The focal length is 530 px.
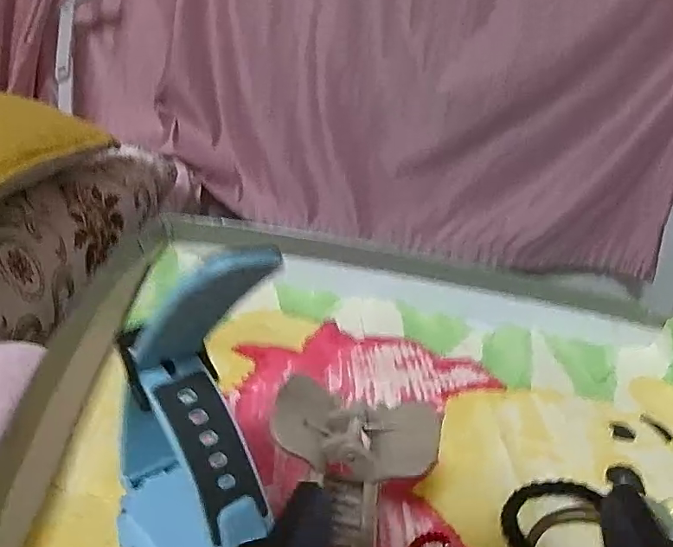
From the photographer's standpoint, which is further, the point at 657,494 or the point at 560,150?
the point at 560,150

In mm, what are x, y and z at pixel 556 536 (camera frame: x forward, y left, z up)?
(170, -80, -99)

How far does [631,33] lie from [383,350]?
1131mm

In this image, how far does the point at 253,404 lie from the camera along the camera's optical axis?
0.216 metres

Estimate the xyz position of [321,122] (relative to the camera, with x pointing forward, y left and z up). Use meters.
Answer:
(1.194, 0.046, 0.345)

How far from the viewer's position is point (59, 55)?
104.7 centimetres

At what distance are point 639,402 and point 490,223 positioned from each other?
3.339 ft

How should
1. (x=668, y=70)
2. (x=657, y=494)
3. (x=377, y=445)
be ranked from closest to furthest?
(x=377, y=445) → (x=657, y=494) → (x=668, y=70)

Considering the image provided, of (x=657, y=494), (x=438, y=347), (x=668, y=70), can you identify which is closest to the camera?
(x=657, y=494)

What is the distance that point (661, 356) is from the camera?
0.311 metres

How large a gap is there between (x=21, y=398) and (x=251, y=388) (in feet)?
0.335

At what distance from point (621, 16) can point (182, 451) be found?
1.252 m

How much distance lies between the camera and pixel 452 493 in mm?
189

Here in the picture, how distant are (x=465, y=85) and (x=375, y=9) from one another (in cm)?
26.5

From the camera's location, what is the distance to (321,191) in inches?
49.76

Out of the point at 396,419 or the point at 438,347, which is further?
the point at 438,347

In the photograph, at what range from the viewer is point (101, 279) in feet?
0.752

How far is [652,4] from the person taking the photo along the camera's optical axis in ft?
3.129

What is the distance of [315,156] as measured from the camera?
4.034 feet

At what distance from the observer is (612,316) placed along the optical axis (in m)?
0.325

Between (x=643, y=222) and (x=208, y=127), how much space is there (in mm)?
1105

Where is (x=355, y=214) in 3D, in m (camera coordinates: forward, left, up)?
(1.282, -0.044, 0.142)

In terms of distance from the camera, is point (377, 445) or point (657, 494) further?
point (657, 494)
